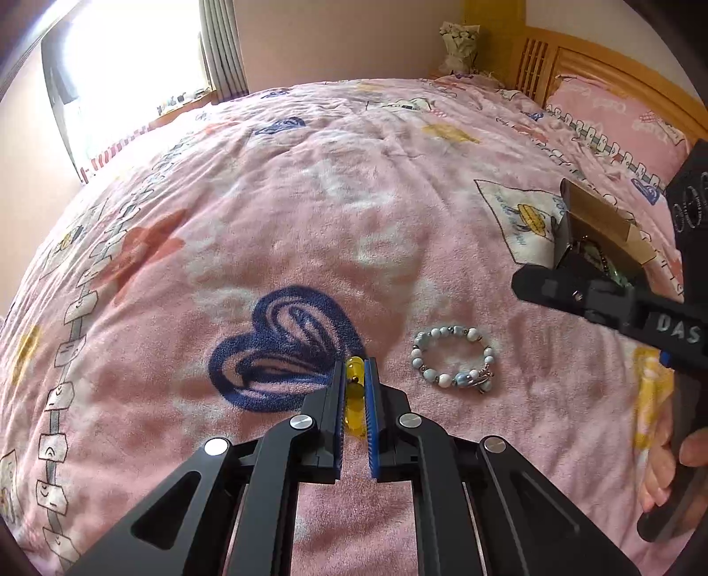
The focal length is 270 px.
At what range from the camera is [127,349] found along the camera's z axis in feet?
0.625

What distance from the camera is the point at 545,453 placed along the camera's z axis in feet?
0.463

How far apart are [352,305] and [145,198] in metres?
0.450

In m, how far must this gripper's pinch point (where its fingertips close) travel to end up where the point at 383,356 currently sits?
0.073

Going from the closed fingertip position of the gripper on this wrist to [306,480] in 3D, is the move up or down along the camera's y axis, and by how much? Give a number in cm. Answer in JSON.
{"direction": "down", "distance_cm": 1.7}

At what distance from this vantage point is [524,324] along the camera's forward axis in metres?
0.199

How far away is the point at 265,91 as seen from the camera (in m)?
0.880

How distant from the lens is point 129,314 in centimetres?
21.4

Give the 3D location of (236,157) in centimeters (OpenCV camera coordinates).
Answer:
(-21.5, -27.6, 42.0)

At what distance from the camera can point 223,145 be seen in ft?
1.508

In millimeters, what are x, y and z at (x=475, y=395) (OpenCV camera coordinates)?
(91, 67, 179)

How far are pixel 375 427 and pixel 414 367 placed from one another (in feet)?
0.399

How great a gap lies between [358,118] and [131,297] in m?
0.567

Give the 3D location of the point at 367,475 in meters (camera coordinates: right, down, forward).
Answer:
(0.010, 0.108, 0.150)

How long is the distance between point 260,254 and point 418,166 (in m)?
0.259

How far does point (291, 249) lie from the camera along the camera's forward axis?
0.252m

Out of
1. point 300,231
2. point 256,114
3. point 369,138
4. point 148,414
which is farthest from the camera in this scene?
point 256,114

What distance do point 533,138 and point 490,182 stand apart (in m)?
0.424

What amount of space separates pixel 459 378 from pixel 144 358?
265 millimetres

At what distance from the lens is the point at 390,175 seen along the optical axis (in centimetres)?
33.1

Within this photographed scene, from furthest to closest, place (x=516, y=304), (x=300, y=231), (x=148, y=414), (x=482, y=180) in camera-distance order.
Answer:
(x=482, y=180)
(x=300, y=231)
(x=516, y=304)
(x=148, y=414)

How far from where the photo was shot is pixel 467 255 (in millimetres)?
238

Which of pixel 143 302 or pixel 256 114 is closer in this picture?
pixel 143 302

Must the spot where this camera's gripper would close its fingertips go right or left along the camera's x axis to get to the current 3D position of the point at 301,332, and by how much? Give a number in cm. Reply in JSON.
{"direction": "left", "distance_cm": 3.9}

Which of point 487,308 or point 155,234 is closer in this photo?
point 487,308

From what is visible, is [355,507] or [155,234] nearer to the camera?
[355,507]

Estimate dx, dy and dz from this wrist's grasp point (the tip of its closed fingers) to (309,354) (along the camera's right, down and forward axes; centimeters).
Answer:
(-3.1, 0.1, 6.7)
